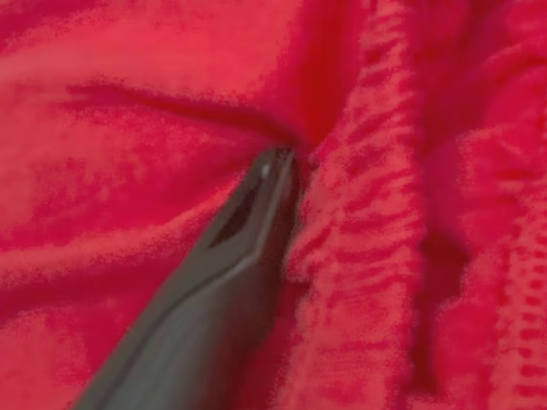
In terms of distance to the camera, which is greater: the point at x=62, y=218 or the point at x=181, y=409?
The point at x=62, y=218.

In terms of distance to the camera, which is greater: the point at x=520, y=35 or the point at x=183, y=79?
The point at x=183, y=79.

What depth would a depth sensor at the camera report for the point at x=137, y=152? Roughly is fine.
Roughly 11 cm.

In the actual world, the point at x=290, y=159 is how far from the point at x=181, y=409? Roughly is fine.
About 4 cm.

